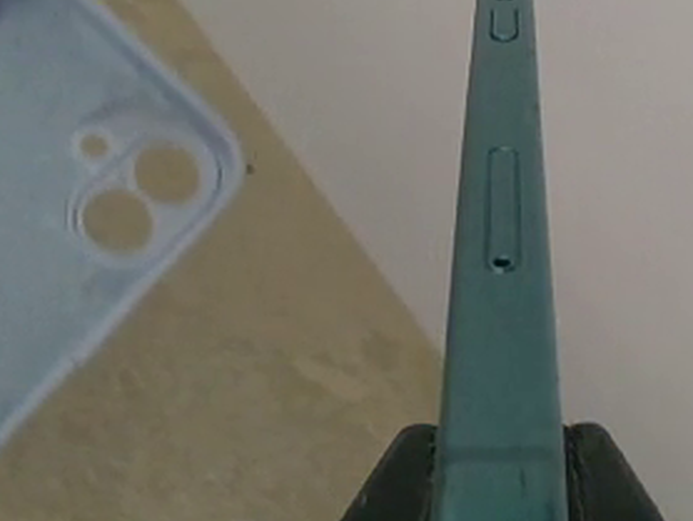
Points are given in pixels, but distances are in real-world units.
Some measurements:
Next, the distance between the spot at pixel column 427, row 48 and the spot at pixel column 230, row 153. 0.338m.
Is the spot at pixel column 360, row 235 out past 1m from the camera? No.
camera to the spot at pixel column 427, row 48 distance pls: 0.562m.
